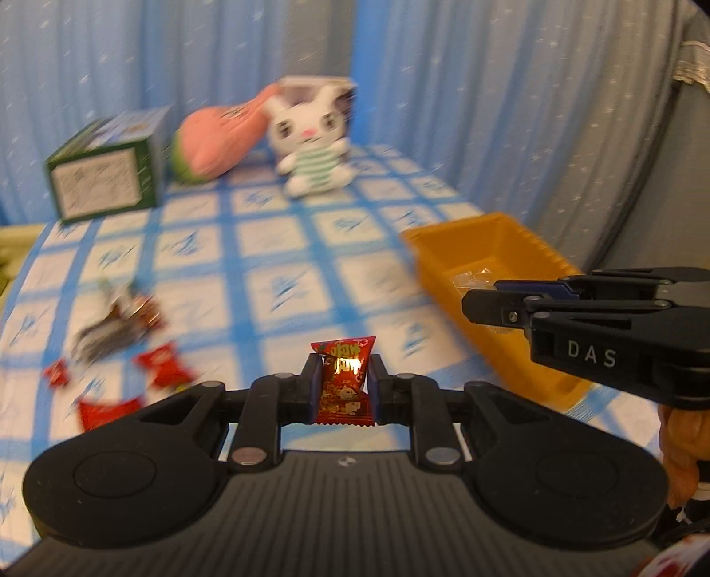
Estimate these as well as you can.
Prompt: ok so the orange tray at (x=457, y=249) and the white rabbit plush at (x=313, y=147), which one is further away from the camera in this shot
Answer in a sentence.
Response: Of the orange tray at (x=457, y=249) and the white rabbit plush at (x=313, y=147), the more remote from the camera is the white rabbit plush.

Prompt: What distance separates pixel (x=473, y=182) from the camera? I need it in cm. Tell me briefly.
Response: Pixel (x=473, y=182) sits 88.2 centimeters from the camera.

Prompt: At what distance from the camera does the green box at (x=104, y=167) appear? I need it in cm. Answer in a sentence.
Response: The picture puts the green box at (x=104, y=167) at a depth of 39.6 centimeters.

Prompt: Give me the range from the camera to the pink plush at (x=218, y=138). I need it in cm. Answer in a sentence.
Response: The distance between the camera and the pink plush at (x=218, y=138) comes out to 50.5 centimeters.

Prompt: Give me the depth of pixel (x=325, y=127). I need it in cm. Tell me briefly.
Response: Pixel (x=325, y=127) is at a depth of 49.5 centimeters.

